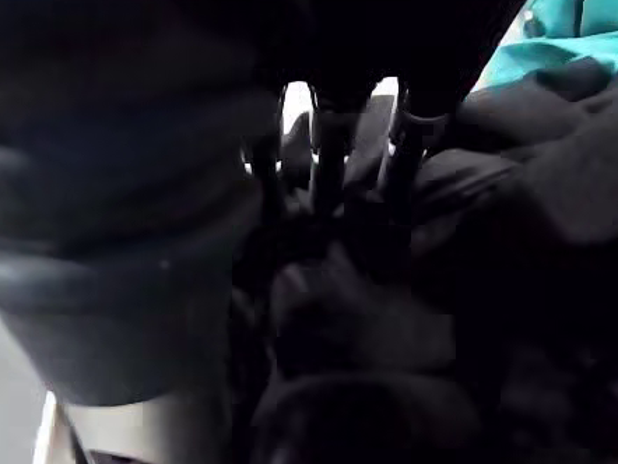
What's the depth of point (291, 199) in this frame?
13 cm.
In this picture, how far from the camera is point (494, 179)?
12 cm.
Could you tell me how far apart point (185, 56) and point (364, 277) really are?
9 cm.
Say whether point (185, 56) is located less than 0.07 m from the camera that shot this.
Yes.
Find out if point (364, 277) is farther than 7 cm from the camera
Yes.
